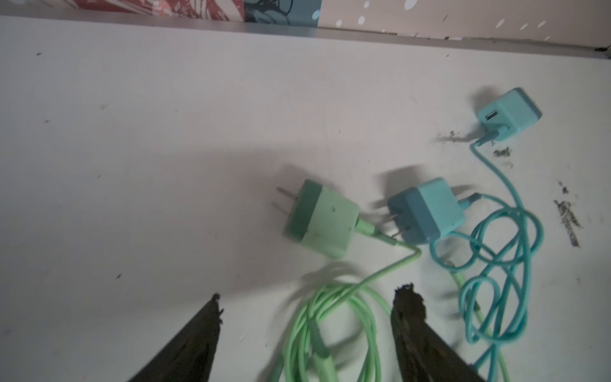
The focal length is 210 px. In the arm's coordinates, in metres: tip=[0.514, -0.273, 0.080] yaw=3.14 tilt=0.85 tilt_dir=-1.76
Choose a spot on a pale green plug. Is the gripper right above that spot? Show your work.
Pale green plug: at (322, 219)
Spot straight below the gripper: (284, 296)
Gap right in the image ~ 0.022 m
Gap up in the image ~ 0.047 m
Image right, in the arm's axes = (cos(yaw), sin(yaw)) = (cos(3.14), sin(3.14)) = (-1.000, 0.002)
Image up, in the arm's axes = (-sin(yaw), cos(yaw)) = (-0.002, -1.000)
Move = gap right * image right + gap up * image up = 0.022 * (-1.000, 0.002) + 0.047 * (-0.002, -1.000) = (-0.022, -0.047) m
Goal = tip + move = (0.514, -0.273) + (-0.022, -0.047) = (0.492, -0.320) m
Length of the move = sqrt((-0.022)**2 + (-0.047)**2) = 0.052 m
Lined up (within 0.02 m)? 0.052 >= 0.02, so no
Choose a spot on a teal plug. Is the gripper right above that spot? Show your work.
Teal plug: at (427, 209)
Spot straight below the gripper: (284, 296)
Gap right in the image ~ 0.105 m
Gap up in the image ~ 0.056 m
Image right, in the arm's axes = (cos(yaw), sin(yaw)) = (cos(3.14), sin(3.14)) = (-1.000, 0.002)
Image up, in the arm's axes = (-sin(yaw), cos(yaw)) = (-0.002, -1.000)
Move = gap right * image right + gap up * image up = 0.105 * (-1.000, 0.002) + 0.056 * (-0.002, -1.000) = (-0.105, -0.056) m
Goal = tip + move = (0.514, -0.273) + (-0.105, -0.056) = (0.409, -0.329) m
Length of the move = sqrt((-0.105)**2 + (-0.056)**2) = 0.119 m
Lined up (within 0.02 m)? 0.119 >= 0.02, so no
